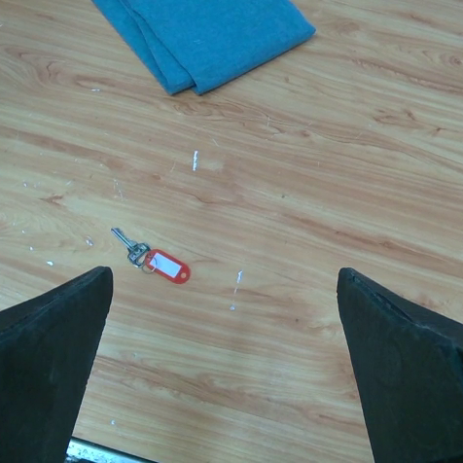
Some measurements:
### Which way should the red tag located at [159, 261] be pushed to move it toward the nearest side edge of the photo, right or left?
left

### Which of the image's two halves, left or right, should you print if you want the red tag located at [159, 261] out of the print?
right

